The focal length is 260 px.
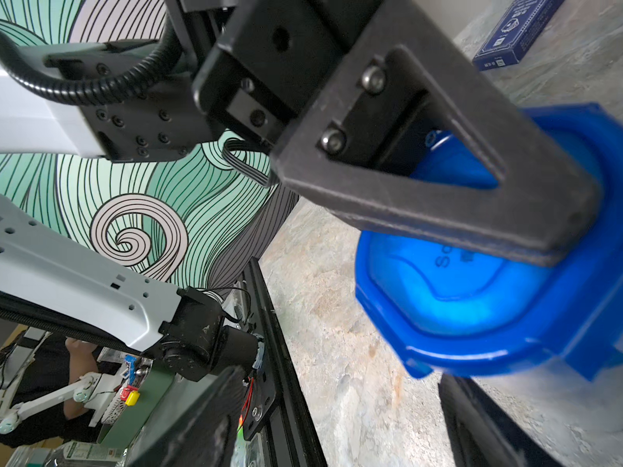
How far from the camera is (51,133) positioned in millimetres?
172

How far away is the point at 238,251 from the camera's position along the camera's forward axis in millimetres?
695

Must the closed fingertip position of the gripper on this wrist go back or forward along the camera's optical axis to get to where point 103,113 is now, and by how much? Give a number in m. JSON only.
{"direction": "forward", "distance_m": 0.063}

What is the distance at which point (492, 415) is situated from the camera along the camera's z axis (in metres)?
0.067

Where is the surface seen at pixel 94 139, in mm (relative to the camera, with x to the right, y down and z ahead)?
(-128, -52, 169)

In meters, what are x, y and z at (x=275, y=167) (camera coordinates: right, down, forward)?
(-0.011, -0.020, 0.088)

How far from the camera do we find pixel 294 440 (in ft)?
0.917

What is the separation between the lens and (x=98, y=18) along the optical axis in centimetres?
49.7

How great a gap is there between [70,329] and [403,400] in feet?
1.127

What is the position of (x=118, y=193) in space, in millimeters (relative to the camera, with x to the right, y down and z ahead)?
(-390, -76, 577)

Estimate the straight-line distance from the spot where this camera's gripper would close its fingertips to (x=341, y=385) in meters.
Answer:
0.199

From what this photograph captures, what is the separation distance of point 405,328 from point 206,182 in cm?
62.5

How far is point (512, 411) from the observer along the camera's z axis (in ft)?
0.501

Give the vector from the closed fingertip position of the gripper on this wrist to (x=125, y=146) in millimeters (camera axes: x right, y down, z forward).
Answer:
(-122, -99, 75)

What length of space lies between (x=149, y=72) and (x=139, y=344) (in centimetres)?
28.8

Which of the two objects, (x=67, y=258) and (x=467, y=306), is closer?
(x=467, y=306)

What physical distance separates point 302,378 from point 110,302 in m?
0.221

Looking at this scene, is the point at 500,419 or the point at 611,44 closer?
the point at 500,419

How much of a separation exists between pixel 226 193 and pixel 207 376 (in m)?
0.364

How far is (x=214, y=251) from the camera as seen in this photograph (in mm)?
676

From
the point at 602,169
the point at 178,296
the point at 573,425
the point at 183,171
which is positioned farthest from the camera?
the point at 183,171

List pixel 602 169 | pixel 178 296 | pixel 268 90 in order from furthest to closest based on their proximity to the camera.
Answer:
pixel 178 296 > pixel 268 90 > pixel 602 169

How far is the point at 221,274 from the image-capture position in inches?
27.55

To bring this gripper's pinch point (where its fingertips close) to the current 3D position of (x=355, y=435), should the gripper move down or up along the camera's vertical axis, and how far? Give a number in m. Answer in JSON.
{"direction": "down", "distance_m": 0.116}

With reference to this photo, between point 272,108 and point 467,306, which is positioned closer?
point 467,306

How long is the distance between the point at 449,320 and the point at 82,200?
27.40 inches

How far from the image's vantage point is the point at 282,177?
8.5cm
